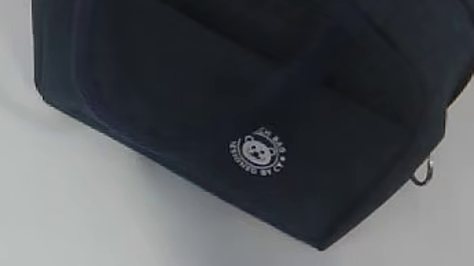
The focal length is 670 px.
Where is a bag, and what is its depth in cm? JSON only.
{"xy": [278, 39], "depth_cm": 32.8}
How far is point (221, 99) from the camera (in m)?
0.368
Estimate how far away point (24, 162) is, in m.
0.444
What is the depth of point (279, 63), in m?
0.336
